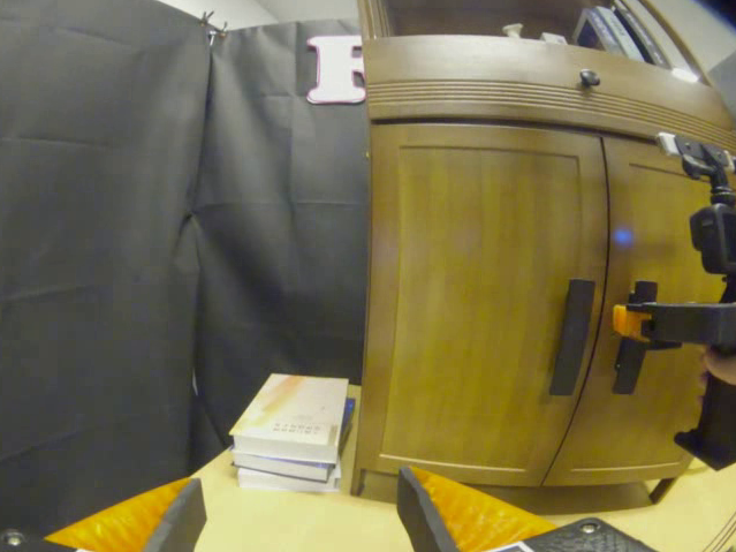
### What's the depth to the shoe cabinet at pixel <483, 295> (cm)?
48.1 centimetres.

### Which lies at a shorter distance from the camera: the spot at <212, 61> or the spot at <384, 205>?
The spot at <384, 205>.

### Given the spot at <376, 37> and the spot at <310, 330>, return the one closer to the camera.
The spot at <376, 37>.

### What's the depth of the spot at <279, 484> in this frame (cm)?
56.2 centimetres.

### what's the real distance the spot at <376, 37> to the shoe cabinet at pixel <483, 295>
Give it in cm.
46.4 centimetres.

### What's the range from the camera to the spot at <520, 244> (cm)?
45.9 centimetres.

### What depth does the camera see the spot at <471, 341> at (cm)?
49.5 centimetres.

### what's the real distance the spot at <520, 244> to the spot at <279, 484>
Give it in cm.
60.5 centimetres.

